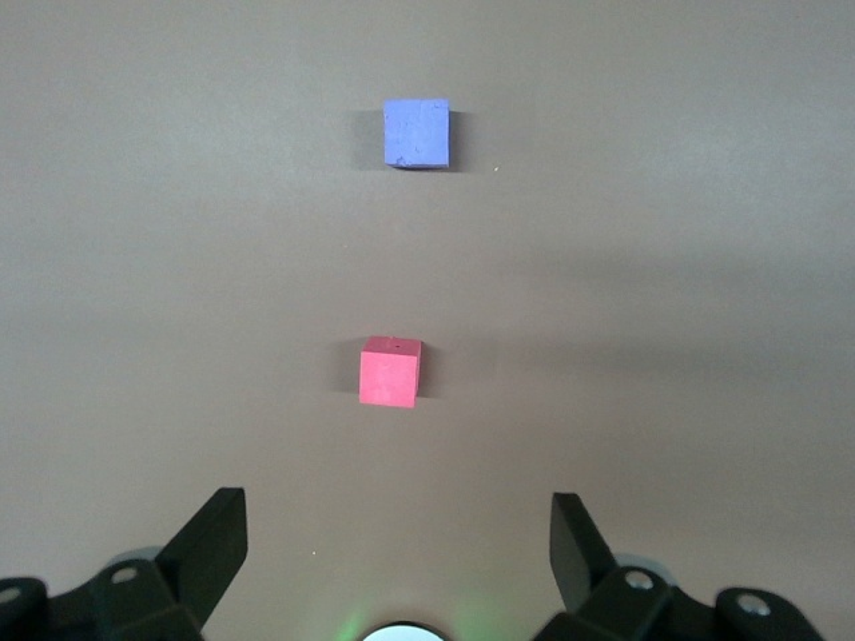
Determine whether the purple-blue cube near (417, 123) is narrower than 2.6 centimetres. Write 1 for yes and 0 for no. 0
Wider than 20 centimetres? I mean the red-pink cube near (390, 359). Write 1 for yes and 0 for no. 0
